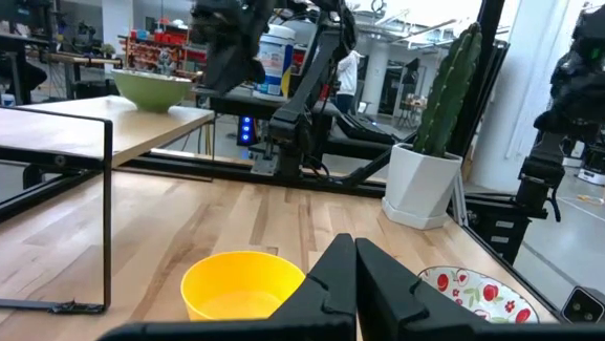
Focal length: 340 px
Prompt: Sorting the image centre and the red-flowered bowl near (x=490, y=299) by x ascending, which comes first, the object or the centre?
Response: the centre

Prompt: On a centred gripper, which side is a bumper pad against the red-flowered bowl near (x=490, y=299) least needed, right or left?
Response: left

